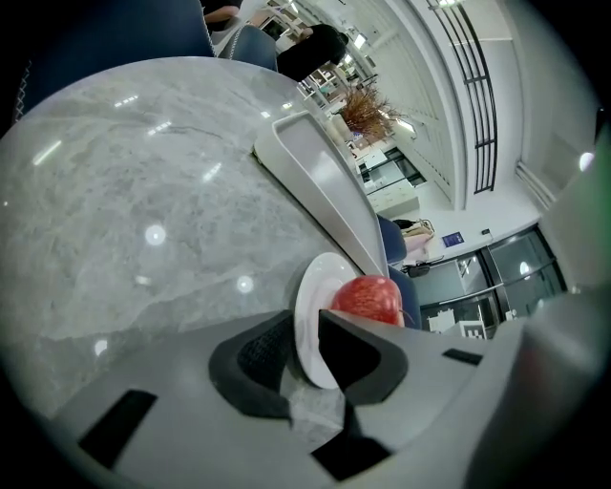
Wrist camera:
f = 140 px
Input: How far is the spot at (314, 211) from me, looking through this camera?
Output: 0.176 metres
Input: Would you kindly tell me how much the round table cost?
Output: I'm sorry, but the price of the table can't be told from the photo.
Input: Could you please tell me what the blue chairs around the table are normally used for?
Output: Sitting on.
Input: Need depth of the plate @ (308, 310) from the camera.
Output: 0.123 metres
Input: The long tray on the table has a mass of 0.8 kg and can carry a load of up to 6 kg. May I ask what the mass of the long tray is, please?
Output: The mass of the long tray is 0.8 kg.
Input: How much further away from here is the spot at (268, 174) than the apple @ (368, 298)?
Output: 0.031 metres
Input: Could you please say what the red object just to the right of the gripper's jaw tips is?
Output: It is a red apple.
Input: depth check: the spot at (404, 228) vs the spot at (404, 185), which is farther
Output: the spot at (404, 185)
